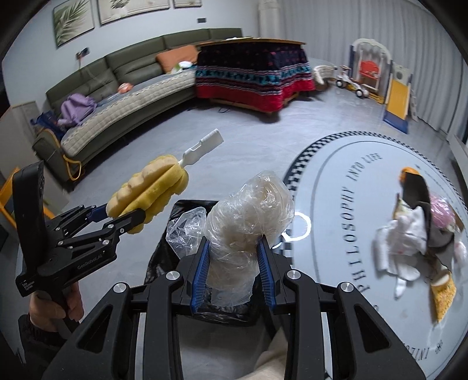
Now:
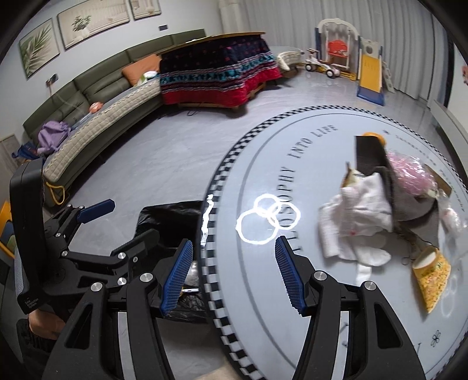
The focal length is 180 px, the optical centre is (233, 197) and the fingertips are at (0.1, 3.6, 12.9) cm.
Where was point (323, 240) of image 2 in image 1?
[379, 256]
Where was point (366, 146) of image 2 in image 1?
[412, 182]
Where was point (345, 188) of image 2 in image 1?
[401, 216]
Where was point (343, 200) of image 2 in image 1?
[399, 225]
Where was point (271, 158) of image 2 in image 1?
[333, 177]
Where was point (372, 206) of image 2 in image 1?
[416, 233]
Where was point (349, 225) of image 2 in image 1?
[400, 245]
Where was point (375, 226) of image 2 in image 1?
[415, 249]
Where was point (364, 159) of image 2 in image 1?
[409, 193]
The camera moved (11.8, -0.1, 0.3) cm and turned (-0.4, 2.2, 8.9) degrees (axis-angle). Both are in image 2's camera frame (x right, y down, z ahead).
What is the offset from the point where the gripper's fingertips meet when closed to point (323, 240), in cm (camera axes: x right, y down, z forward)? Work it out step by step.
Match in image 1: (379, 256)
Lens distortion: too large to triangulate
Estimated depth ≈ 22.0 cm
Right of the camera ≈ 12.3 cm
Down from the camera ≈ 5.9 cm
Offset = (right, down, depth) - fingertips = (12.3, 5.9, 22.0) - (0.1, 3.6, 12.9) = (12.2, 2.3, 9.1) cm
Between the fingers? no
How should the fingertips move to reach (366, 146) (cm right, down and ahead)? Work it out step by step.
Match in image 1: (412, 182)
Lens distortion: too large to triangulate
Estimated depth ≈ 22.8 cm
Right of the camera ≈ 21.9 cm
Down from the camera ≈ -8.4 cm
Offset = (right, down, depth) - fingertips = (21.9, -8.4, 22.8) - (0.1, 3.6, 12.9) = (21.8, -12.0, 9.9) cm
Between the fingers? no
